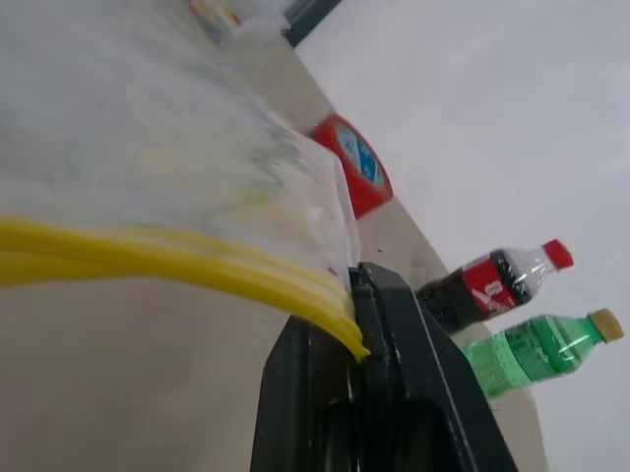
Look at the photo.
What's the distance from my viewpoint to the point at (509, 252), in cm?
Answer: approximately 39.9 centimeters
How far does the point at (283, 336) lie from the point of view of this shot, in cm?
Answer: approximately 6.8 centimeters
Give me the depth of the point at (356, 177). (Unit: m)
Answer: approximately 0.405 meters
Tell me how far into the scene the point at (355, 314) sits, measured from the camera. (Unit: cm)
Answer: approximately 7.0 centimeters
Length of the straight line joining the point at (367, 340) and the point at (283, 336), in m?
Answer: approximately 0.015 meters
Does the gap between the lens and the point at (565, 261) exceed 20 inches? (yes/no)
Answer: no
